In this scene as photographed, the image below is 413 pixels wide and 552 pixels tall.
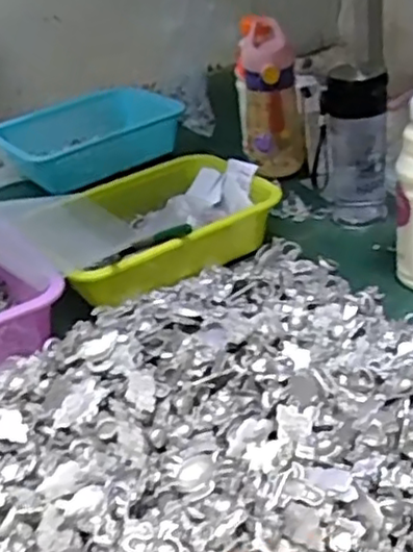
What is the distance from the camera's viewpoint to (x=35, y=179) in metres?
1.073

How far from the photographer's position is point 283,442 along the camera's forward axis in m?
0.455

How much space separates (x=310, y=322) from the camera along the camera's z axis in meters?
0.600

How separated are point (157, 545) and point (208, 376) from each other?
0.158 m

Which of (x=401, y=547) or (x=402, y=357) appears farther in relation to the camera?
(x=402, y=357)

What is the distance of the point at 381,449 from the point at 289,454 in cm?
6.4

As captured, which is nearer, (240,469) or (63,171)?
(240,469)

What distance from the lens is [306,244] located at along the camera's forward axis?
2.799 ft

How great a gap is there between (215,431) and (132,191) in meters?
0.447

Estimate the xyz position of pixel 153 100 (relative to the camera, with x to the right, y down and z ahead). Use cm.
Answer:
(-8.6, -28.5, 118.4)

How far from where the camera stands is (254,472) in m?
0.448

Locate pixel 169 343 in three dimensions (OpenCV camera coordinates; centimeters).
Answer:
(-3.0, 5.4, 56.6)

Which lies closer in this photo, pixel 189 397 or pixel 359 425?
pixel 359 425

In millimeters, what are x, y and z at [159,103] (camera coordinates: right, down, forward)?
(-75, -279, 1181)

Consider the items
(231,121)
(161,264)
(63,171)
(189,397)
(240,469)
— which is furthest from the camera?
(231,121)

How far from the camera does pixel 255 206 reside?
0.800m

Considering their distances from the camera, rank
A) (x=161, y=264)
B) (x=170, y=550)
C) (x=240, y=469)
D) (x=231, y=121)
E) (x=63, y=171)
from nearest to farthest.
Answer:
(x=170, y=550), (x=240, y=469), (x=161, y=264), (x=63, y=171), (x=231, y=121)

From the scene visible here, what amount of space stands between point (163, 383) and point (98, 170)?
0.591 m

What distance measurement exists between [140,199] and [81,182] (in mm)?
202

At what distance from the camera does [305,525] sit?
40.5 centimetres

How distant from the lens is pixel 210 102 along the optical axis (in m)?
1.273

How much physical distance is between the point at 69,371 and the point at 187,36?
0.837 m

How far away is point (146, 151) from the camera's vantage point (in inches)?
43.32
